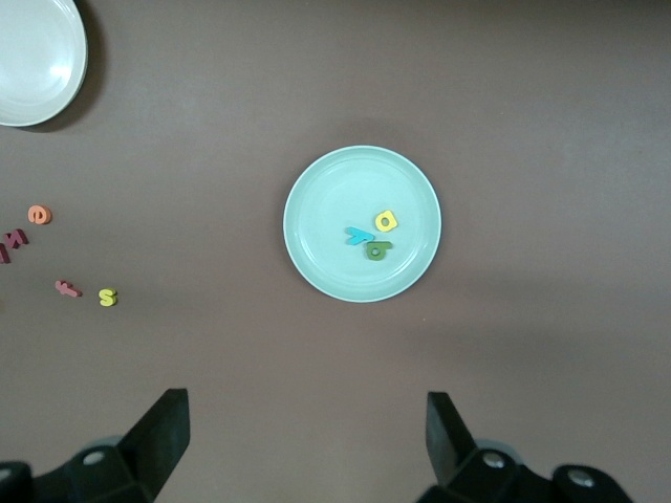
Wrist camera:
Q: If I'm looking through this camera, how far away is the green plate @ column 362, row 222?
A: about 20.8 in
Q: Depth reading at the point at column 73, row 349?
A: about 23.2 in
Q: What's nearer the camera in this picture, the point at column 223, row 56 or the point at column 133, row 393?
A: the point at column 223, row 56
Q: What's the depth of the point at column 348, row 168 in this frame?
A: about 20.3 in
